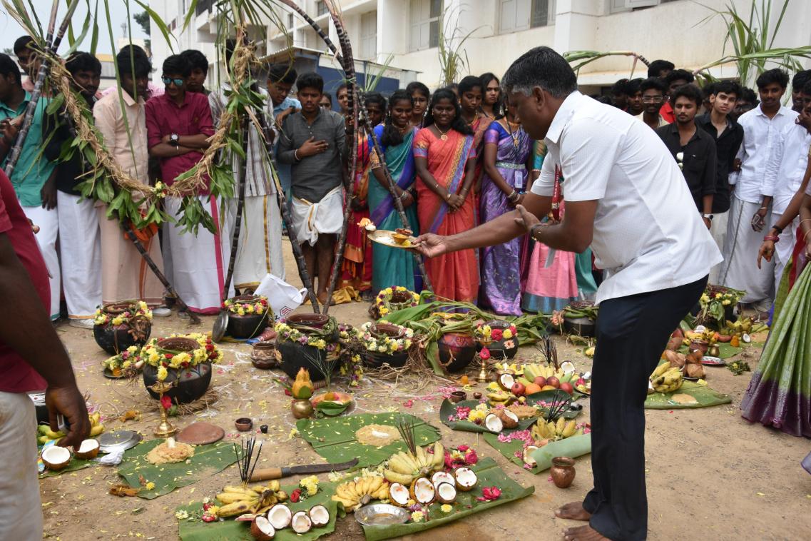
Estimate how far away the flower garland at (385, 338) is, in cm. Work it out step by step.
Edge pixels: (357, 334), (412, 342)
Physical size ≈ 38.8 cm
Apparent size = √((412 − 357)² + (342 − 334)²) = 56 px
Focal length ≈ 620 px
Distance from the camera = focal length × physical size ÷ apparent size = 620 × 38.8 ÷ 56 = 429.6 cm
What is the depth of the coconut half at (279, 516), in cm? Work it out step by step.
Edge pixels: (279, 504), (279, 530)
Physical size ≈ 11.0 cm
Apparent size = 530 − 504 = 26 px
Distance from the camera = focal length × physical size ÷ apparent size = 620 × 11.0 ÷ 26 = 262.3 cm
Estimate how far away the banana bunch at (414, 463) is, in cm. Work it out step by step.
Edge pixels: (383, 474), (444, 456)
Physical size ≈ 30.5 cm
Apparent size = √((444 − 383)² + (474 − 456)²) = 64 px
Distance from the camera = focal length × physical size ÷ apparent size = 620 × 30.5 ÷ 64 = 295.5 cm
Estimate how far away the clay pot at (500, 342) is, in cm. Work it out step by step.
Edge pixels: (502, 319), (502, 359)
Physical size ≈ 30.3 cm
Apparent size = 359 − 319 = 40 px
Distance from the camera = focal length × physical size ÷ apparent size = 620 × 30.3 ÷ 40 = 469.6 cm
